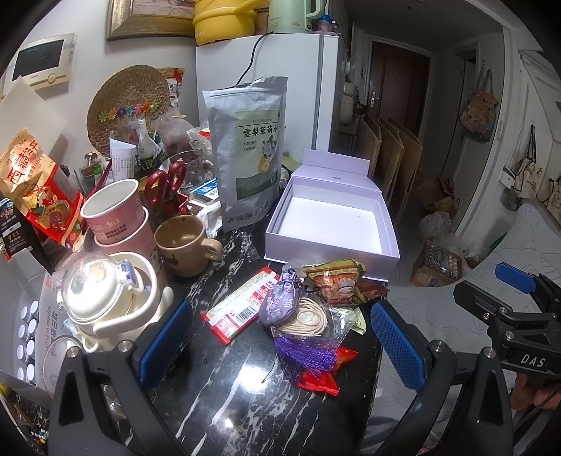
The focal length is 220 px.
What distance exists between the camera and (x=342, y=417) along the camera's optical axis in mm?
181

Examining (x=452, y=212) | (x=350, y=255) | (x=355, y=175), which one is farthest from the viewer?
(x=452, y=212)

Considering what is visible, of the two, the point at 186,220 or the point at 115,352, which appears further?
the point at 186,220

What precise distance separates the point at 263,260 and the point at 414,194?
2473 mm

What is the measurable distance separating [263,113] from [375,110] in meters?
3.30

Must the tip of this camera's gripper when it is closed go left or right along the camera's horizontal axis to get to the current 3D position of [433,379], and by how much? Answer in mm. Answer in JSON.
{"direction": "right", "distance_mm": 52}

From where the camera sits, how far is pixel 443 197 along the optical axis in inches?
56.51

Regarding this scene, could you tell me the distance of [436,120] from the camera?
81.55 inches

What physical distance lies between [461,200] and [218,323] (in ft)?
6.56

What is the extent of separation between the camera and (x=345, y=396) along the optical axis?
0.20 meters

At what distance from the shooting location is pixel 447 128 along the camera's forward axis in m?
1.82

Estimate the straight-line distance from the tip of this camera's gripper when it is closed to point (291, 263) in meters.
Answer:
0.18

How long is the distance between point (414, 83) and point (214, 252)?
3.63 m

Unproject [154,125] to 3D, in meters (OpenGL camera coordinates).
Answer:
(-0.301, 0.270, -0.402)

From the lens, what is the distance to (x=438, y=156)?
2.12 meters

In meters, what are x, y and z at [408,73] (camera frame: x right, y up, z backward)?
(1.921, 2.431, -2.062)

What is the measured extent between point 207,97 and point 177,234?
0.758 ft

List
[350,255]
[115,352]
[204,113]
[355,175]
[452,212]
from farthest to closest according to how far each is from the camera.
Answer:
1. [452,212]
2. [204,113]
3. [355,175]
4. [350,255]
5. [115,352]

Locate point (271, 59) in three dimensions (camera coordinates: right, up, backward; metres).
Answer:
(-0.024, 0.556, -0.502)

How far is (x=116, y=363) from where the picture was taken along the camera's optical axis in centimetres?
5.1

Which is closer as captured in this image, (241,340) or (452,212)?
(241,340)

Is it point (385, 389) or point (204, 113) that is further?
point (204, 113)

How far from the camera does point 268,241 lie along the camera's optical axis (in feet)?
1.13

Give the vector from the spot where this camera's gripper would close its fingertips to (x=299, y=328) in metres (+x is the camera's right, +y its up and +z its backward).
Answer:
(0.025, -0.076, -0.115)

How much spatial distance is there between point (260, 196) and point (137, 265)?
28.5 centimetres

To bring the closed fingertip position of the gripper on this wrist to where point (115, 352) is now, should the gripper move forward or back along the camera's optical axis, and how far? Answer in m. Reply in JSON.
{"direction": "back", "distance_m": 0.075}

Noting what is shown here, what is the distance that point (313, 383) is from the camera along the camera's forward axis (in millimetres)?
201
